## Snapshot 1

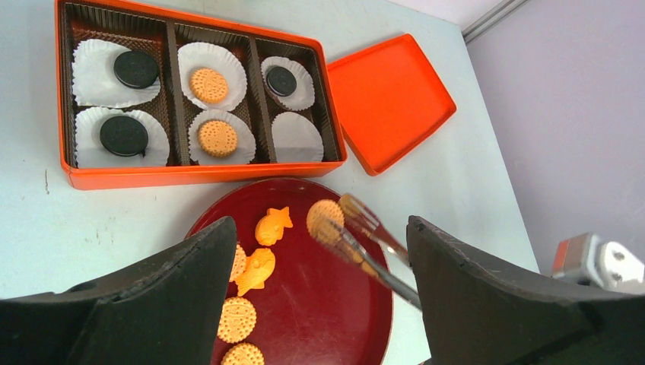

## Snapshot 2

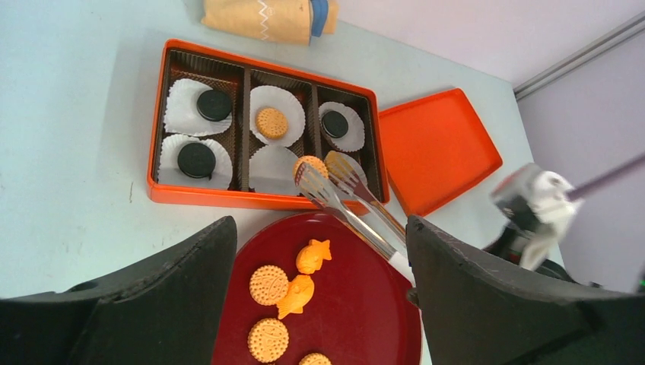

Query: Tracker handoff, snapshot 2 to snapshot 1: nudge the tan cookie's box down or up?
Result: Up.
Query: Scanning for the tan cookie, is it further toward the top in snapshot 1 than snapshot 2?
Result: Yes.
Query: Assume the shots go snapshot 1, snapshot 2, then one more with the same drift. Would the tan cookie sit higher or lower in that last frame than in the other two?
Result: Lower.
